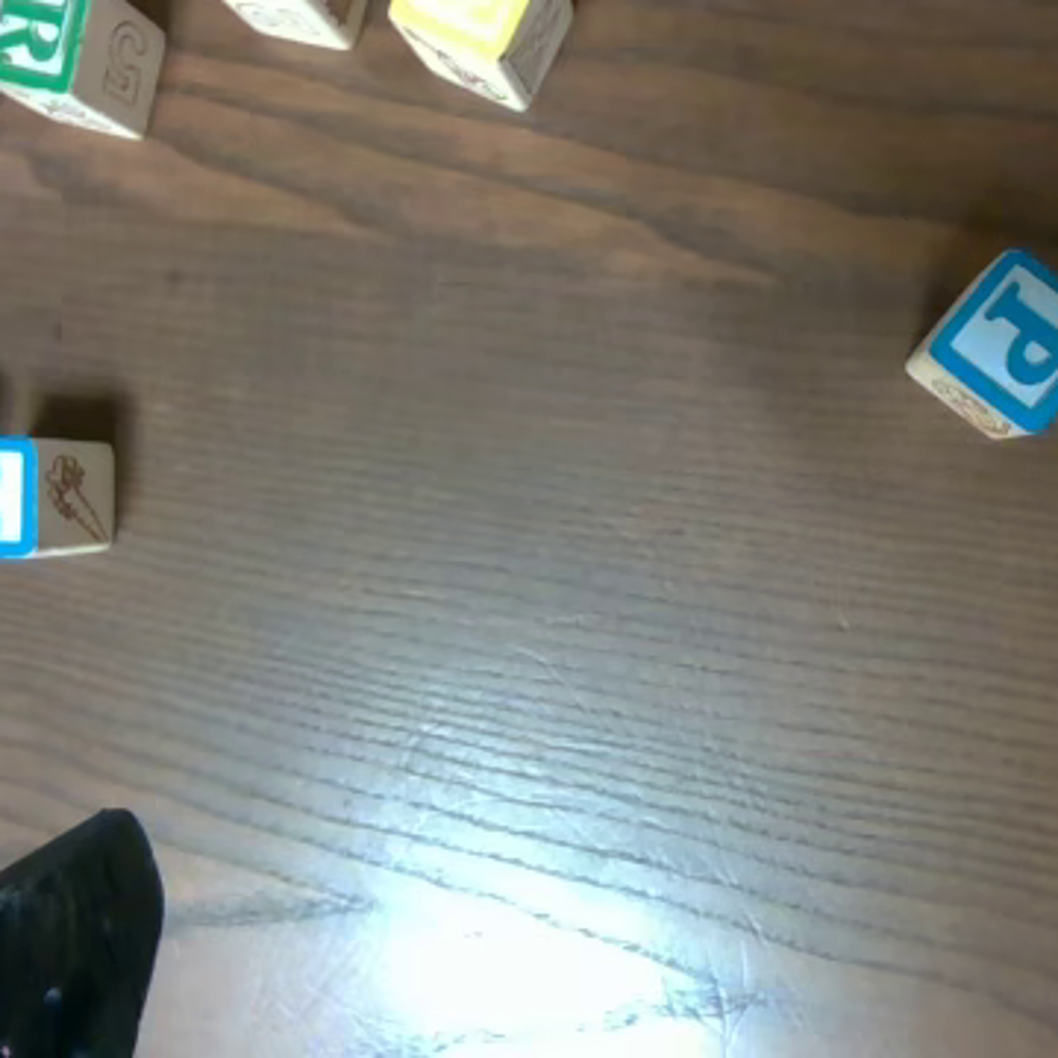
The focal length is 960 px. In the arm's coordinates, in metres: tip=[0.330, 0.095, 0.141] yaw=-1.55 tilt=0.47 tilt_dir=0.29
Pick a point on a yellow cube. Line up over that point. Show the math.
Yellow cube: at (486, 60)
Where the gripper would land: (698, 672)
Gap right in the picture ≈ -0.047 m
Gap up in the picture ≈ 0.144 m
Picture right, in the arm's axes = (cos(yaw), sin(yaw)) = (cos(-1.55), sin(-1.55)) = (0.021, -1.000)
Picture up, in the arm's axes = (-sin(yaw), cos(yaw)) = (1.000, 0.021)
Move = gap right × picture right + gap up × picture up = -0.047 × (0.021, -1.000) + 0.144 × (1.000, 0.021) = (0.143, 0.050) m
New position = tip + move = (0.330, 0.095) + (0.143, 0.050) = (0.473, 0.145) m
Length of the move = √(0.143² + 0.050²) = 0.151 m
Lined up before moving (within 0.02 m)? 0.151 ≥ 0.02, so no
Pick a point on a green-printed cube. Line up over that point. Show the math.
Green-printed cube: at (69, 57)
Where the gripper would land: (698, 672)
Gap right in the picture ≈ -0.151 m
Gap up in the picture ≈ 0.151 m
Picture right, in the arm's axes = (cos(yaw), sin(yaw)) = (cos(-1.55), sin(-1.55)) = (0.021, -1.000)
Picture up, in the arm's axes = (-sin(yaw), cos(yaw)) = (1.000, 0.021)
Move = gap right × picture right + gap up × picture up = -0.151 × (0.021, -1.000) + 0.151 × (1.000, 0.021) = (0.148, 0.154) m
New position = tip + move = (0.330, 0.095) + (0.148, 0.154) = (0.478, 0.249) m
Length of the move = √(0.148² + 0.154²) = 0.214 m
Lined up before moving (within 0.02 m)? 0.214 ≥ 0.02, so no
